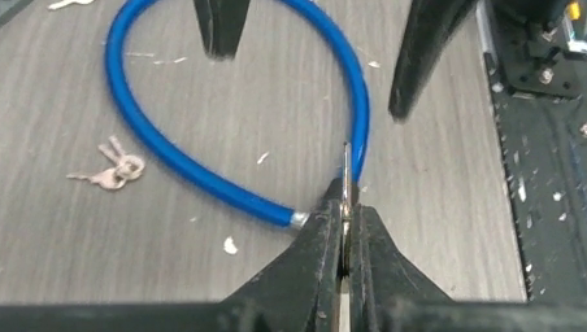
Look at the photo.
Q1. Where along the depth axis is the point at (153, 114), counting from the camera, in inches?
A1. Maybe 14.9 inches.

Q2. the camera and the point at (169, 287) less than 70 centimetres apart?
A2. Yes

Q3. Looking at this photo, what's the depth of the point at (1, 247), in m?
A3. 0.320 metres.

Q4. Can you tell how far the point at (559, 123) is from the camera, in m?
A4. Its depth is about 0.432 metres.

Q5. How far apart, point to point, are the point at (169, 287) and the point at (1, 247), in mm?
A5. About 91 millimetres.

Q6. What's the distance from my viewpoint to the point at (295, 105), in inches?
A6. 15.7 inches.

